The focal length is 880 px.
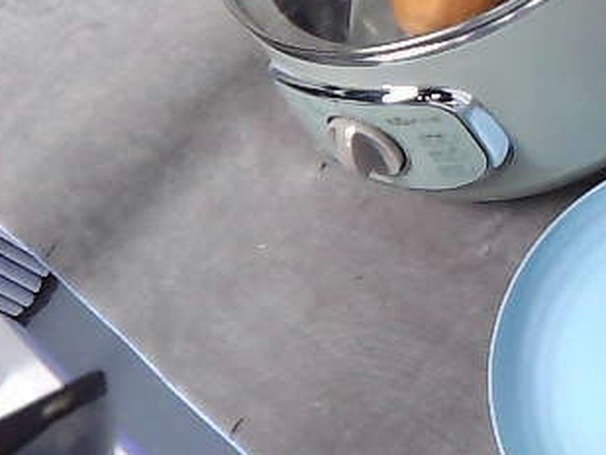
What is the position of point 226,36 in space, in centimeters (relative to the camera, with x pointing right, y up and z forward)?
(-5.4, 13.7, 64.7)

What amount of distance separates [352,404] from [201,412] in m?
0.095

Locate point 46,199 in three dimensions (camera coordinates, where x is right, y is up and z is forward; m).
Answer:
(-0.181, 0.020, 0.665)

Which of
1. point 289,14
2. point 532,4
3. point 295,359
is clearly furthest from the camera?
point 295,359

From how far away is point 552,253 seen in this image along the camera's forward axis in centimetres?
40.4

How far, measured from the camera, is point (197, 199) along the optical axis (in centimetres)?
58.2

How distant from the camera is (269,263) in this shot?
1.714 feet

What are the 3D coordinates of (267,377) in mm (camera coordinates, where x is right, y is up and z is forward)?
(-19, -81, 485)

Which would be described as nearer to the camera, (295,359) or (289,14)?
(289,14)

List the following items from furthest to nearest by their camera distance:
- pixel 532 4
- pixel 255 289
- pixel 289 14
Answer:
pixel 255 289 → pixel 289 14 → pixel 532 4

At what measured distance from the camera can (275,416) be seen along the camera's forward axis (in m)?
0.469

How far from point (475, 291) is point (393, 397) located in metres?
0.067

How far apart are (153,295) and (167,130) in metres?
0.129

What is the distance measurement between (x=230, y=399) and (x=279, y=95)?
0.207 m

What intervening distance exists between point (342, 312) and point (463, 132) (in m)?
0.148

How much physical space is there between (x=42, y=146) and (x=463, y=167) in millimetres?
408

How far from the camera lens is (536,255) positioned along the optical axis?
0.403 meters

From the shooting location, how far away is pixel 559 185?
41.1 centimetres

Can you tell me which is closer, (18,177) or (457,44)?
(457,44)

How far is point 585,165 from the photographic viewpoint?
0.397 m

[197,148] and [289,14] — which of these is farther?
[197,148]

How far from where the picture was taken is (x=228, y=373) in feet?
1.640

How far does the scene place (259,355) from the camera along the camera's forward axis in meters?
0.494
